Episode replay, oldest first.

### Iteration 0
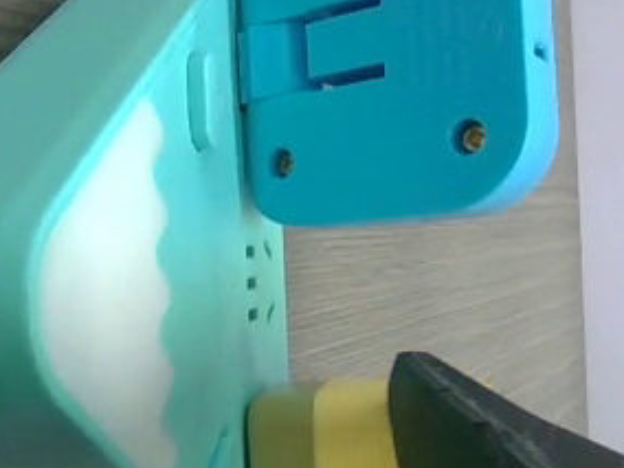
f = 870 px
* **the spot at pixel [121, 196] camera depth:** 114 mm

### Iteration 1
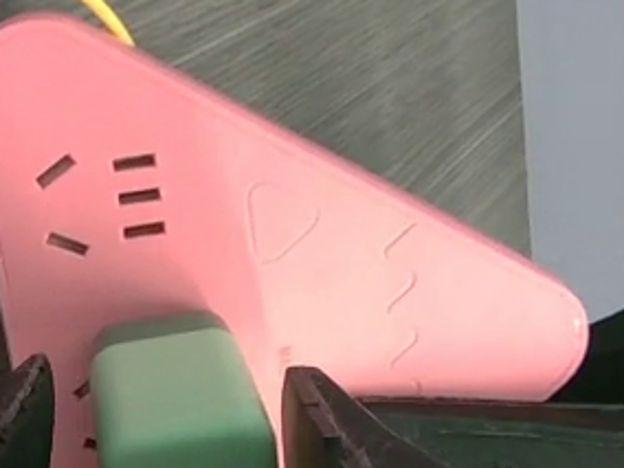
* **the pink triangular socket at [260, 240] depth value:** 160 mm
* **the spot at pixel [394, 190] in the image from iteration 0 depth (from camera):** 149 mm
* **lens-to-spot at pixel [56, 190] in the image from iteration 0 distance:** 100 mm

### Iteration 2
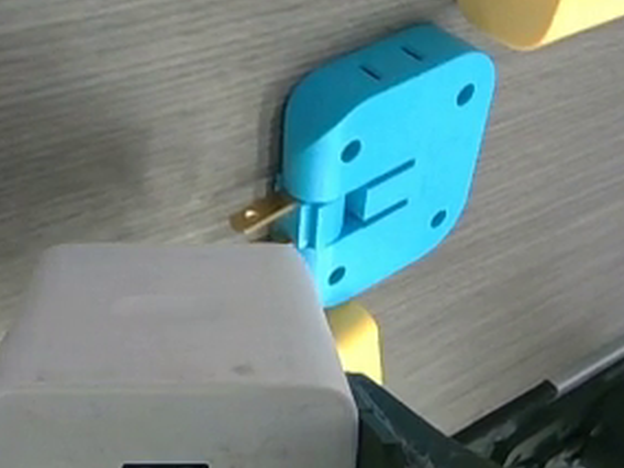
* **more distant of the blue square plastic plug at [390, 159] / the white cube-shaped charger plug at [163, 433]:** The blue square plastic plug
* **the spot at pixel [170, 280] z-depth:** 136 mm
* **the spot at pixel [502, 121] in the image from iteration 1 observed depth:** 380 mm

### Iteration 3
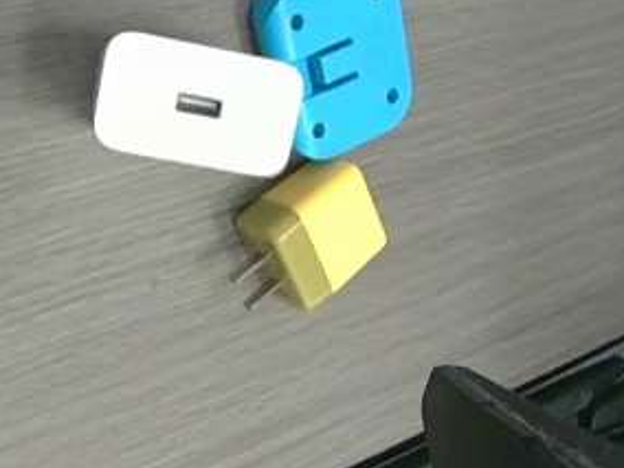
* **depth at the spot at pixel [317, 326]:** 362 mm
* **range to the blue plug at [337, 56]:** 313 mm
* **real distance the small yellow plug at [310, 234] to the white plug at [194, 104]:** 94 mm
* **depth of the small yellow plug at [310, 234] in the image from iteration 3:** 312 mm
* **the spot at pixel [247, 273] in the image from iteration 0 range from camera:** 163 mm
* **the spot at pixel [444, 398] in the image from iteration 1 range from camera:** 177 mm
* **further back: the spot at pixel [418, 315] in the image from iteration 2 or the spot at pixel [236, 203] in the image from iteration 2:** The spot at pixel [418, 315] in the image from iteration 2
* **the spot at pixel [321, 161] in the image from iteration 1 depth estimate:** 161 mm
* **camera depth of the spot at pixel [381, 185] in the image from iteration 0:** 150 mm
